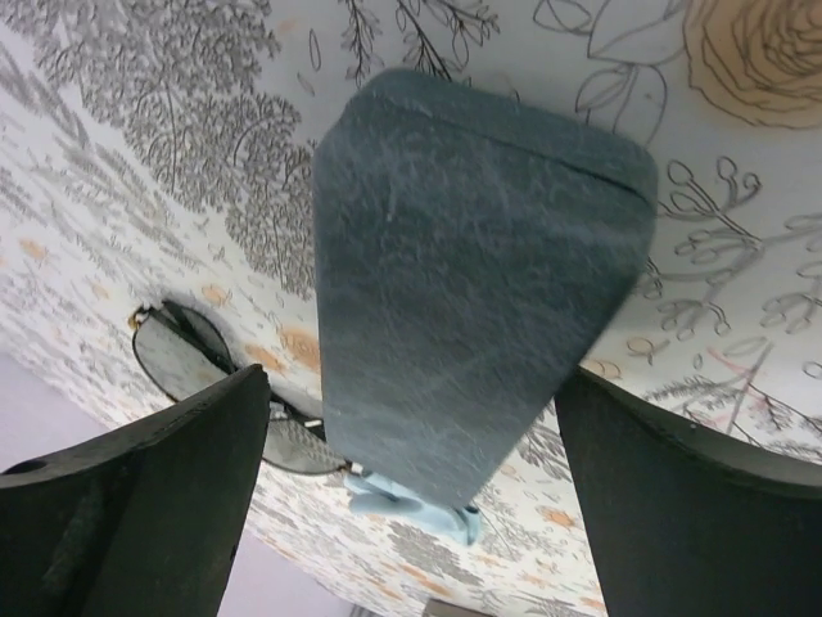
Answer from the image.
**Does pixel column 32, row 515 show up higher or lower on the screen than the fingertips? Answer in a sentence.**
In the frame, pixel column 32, row 515 appears lower than the fingertips.

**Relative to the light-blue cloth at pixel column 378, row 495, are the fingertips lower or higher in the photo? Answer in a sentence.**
In the photo, the fingertips appear higher than the light-blue cloth at pixel column 378, row 495.

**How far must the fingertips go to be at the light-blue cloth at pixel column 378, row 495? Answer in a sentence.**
The light-blue cloth is 21 centimeters away.

